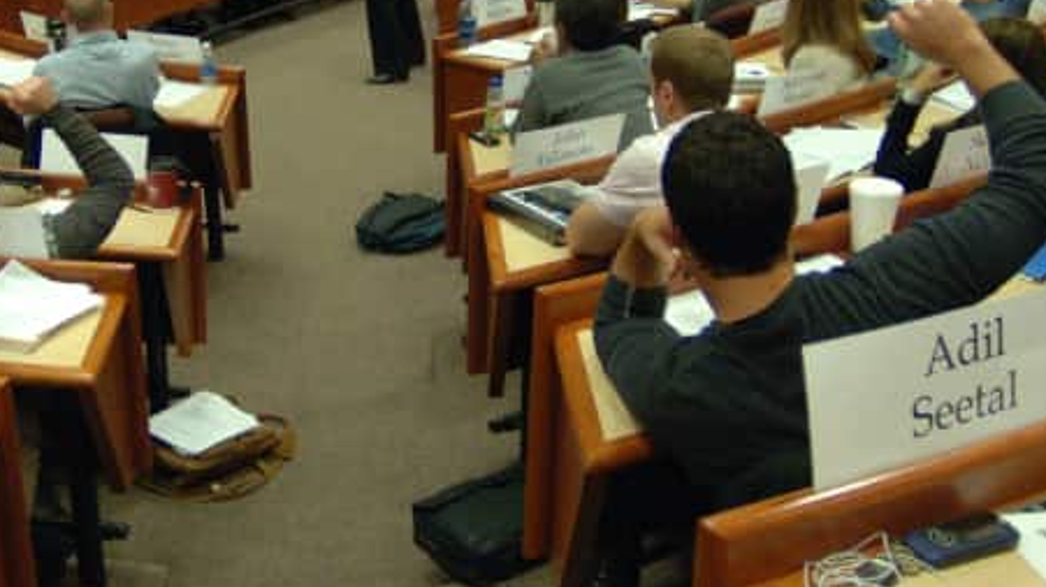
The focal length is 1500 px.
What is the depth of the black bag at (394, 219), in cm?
586.9
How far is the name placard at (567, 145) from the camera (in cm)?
406.6
